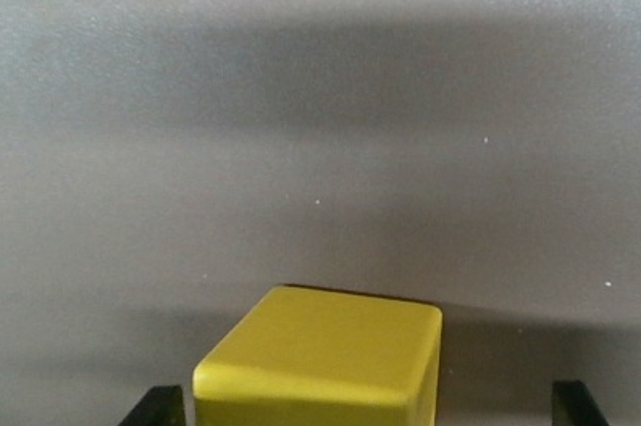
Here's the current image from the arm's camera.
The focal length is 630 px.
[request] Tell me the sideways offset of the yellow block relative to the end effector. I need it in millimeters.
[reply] Left: 10 mm.
